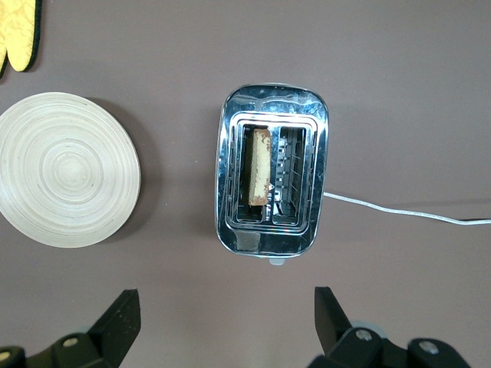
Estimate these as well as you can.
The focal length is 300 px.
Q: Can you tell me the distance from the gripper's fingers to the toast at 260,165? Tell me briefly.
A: I'd put it at 234mm.
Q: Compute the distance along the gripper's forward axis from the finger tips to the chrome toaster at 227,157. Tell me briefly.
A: Still 261mm.
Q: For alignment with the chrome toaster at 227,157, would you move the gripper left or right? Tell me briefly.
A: Left, I think.
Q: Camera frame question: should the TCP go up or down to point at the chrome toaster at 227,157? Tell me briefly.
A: Up from the camera's view.
